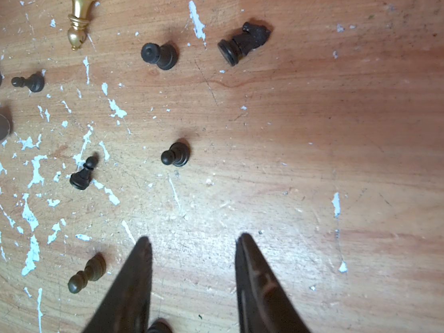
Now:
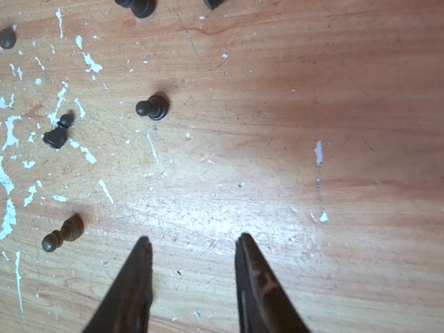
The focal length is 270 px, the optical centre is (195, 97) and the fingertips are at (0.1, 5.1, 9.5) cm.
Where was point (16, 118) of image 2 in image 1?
[43, 157]
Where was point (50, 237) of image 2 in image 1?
[76, 278]
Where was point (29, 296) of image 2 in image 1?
out of view
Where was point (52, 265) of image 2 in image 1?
[74, 303]
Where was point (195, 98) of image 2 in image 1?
[216, 147]
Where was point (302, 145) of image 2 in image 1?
[320, 196]
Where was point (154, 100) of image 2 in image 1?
[176, 147]
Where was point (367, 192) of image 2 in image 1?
[385, 244]
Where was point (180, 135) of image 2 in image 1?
[201, 181]
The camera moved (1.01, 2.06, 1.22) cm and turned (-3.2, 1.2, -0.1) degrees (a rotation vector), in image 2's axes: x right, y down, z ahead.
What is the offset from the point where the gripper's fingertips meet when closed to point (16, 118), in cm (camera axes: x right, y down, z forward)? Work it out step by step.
Same point in image 1: (43, 157)
Lens distortion: small, but non-square pixels can throw off triangulation
Estimated depth ≈ 23.2 cm
Right of the camera = (x − centre x) × depth / focal length = (16 − 195) × 23.2 / 270 = -15.4 cm
Down from the camera = (y − centre y) × depth / focal length = (118 − 97) × 23.2 / 270 = 1.8 cm
From the fingertips = (right, down, depth) − fingertips = (-15.4, 1.8, 23.2) − (0.1, 5.1, 9.5) = (-15.5, -3.3, 13.7) cm
Between the fingers? no
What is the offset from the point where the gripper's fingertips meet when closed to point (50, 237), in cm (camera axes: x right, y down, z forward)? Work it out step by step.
Same point in image 1: (76, 278)
Lens distortion: small
Without the rotation = (76, 278) rotated by (3.2, -1.2, 0.1) degrees = (73, 258)
Shift in x = 73 − 50 = 23 px
Pixels from centre = 73 − 195 = -122 px
Depth = (focal length × move right − pixels from centre × move ahead) / shift = (270 × 1.01 − (-122) × 1.22) / 23 = (272.7 − (-148.84)) / 23 = 421.54 / 23 = 18.3 cm
Right of the camera ≈ -9.8 cm
Down from the camera ≈ 8.9 cm
From the fingertips = (right, down, depth) − fingertips = (-9.8, 8.9, 18.3) − (0.1, 5.1, 9.5) = (-9.9, 3.8, 8.8) cm
Between the fingers? no
